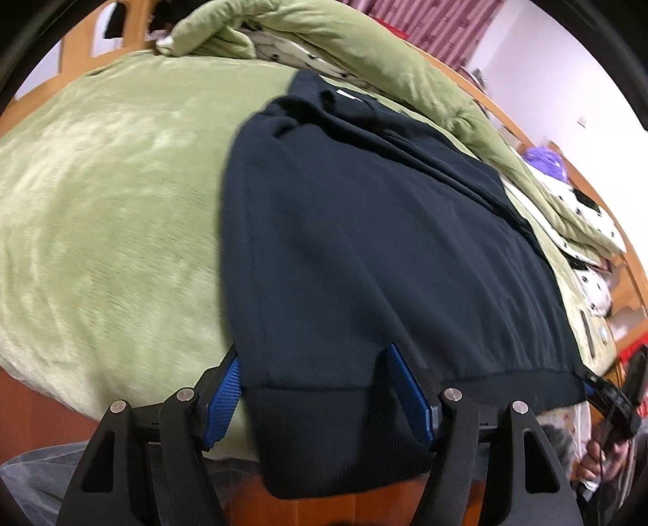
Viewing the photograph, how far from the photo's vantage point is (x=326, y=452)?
0.087m

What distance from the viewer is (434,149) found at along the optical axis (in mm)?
346

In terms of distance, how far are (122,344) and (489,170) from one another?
668mm

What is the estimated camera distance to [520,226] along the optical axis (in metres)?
0.360

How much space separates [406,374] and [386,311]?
4.1cm

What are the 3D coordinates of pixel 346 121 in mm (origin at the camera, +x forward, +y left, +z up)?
(276, -34, 209)

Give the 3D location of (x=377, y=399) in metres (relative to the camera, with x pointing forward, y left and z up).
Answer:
(0.105, -0.027, -0.055)

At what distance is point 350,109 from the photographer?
0.269 meters

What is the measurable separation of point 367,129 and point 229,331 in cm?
31.0

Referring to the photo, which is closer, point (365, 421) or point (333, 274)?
point (365, 421)

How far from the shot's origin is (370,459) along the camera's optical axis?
0.295 feet

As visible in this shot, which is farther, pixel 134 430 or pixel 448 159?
pixel 448 159

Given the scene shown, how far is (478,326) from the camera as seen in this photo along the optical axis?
6.20 inches

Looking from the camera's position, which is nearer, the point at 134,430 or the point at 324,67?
the point at 134,430

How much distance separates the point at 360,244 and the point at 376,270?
0.063 feet

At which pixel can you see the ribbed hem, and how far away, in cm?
(344, 437), 9.2 cm

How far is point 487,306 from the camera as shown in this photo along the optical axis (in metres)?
0.171

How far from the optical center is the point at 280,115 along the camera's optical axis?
207 millimetres
